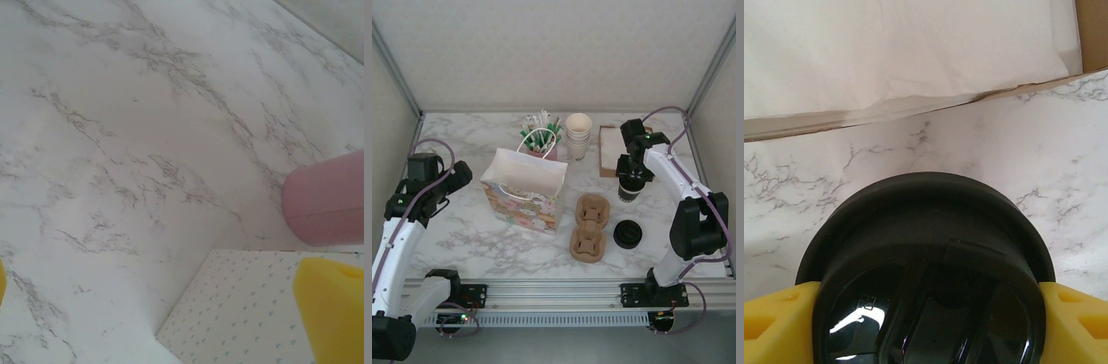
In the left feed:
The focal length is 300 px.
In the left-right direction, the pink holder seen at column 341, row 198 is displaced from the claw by 195mm right.
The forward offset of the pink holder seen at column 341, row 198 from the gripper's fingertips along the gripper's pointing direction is 192mm.
